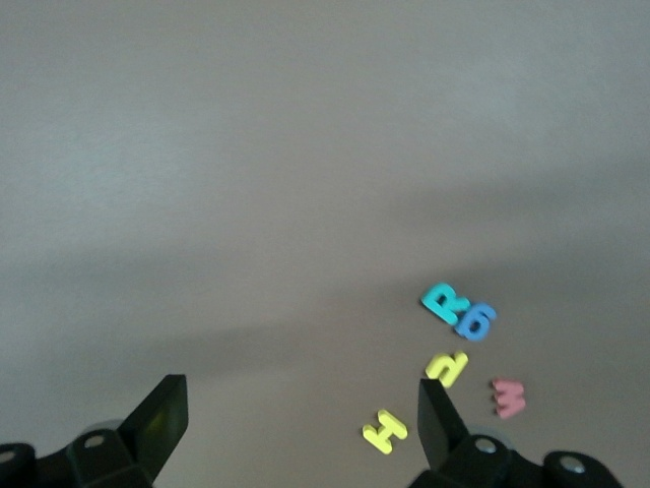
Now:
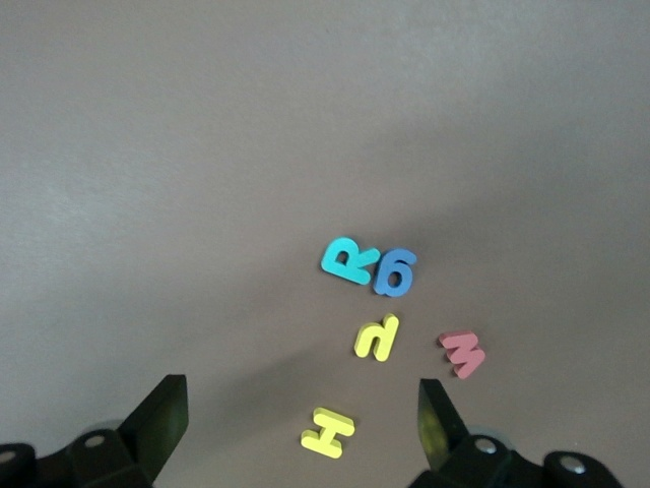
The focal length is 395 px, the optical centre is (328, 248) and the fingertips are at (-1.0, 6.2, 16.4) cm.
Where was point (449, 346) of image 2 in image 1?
[499, 389]
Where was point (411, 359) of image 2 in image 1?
[467, 391]
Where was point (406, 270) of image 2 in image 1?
[485, 322]
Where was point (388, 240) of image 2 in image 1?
[478, 295]
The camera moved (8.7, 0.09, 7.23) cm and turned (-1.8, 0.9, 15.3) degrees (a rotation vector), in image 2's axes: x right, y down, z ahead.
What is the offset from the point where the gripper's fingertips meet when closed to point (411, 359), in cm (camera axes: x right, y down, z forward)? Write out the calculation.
Match in image 1: (467, 391)
Lens distortion: small
With the camera's turn undone = (467, 391) rotated by (1.8, -0.9, -15.3) degrees = (489, 336)
Parallax in x = 489 − 411 = 78 px
Pixels from centre = 489 − 328 = 161 px
Depth = (focal length × move right − pixels from centre × move ahead) / parallax = (395 × 8.7 − 161 × 7.23) / 78 = (3436.5 − 1164.03) / 78 = 2272.47 / 78 = 29.1 cm
Right of the camera = (x − centre x) × depth / focal length = (411 − 328) × 29.1 / 395 = 6.1 cm
Down from the camera = (y − centre y) × depth / focal length = (359 − 248) × 29.1 / 395 = 8.2 cm
Offset = (right, down, depth) − fingertips = (6.1, 8.2, 29.1) − (-1.0, 6.2, 16.4) = (7.1, 2.0, 12.7) cm
Would closing now pinch that exact spot? no
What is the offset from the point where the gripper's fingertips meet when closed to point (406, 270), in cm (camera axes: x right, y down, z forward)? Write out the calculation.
Match in image 1: (485, 322)
Lens distortion: small
With the camera's turn undone = (485, 322) rotated by (1.8, -0.9, -15.3) degrees = (490, 266)
Parallax in x = 490 − 406 = 84 px
Pixels from centre = 490 − 328 = 162 px
Depth = (focal length × move right − pixels from centre × move ahead) / parallax = (395 × 8.7 − 162 × 7.23) / 84 = (3436.5 − 1171.26) / 84 = 2265.24 / 84 = 27.0 cm
Right of the camera = (x − centre x) × depth / focal length = (406 − 328) × 27.0 / 395 = 5.3 cm
Down from the camera = (y − centre y) × depth / focal length = (270 − 248) × 27.0 / 395 = 1.5 cm
Offset = (right, down, depth) − fingertips = (5.3, 1.5, 27.0) − (-1.0, 6.2, 16.4) = (6.3, -4.7, 10.6) cm
Would closing now pinch that exact spot? no
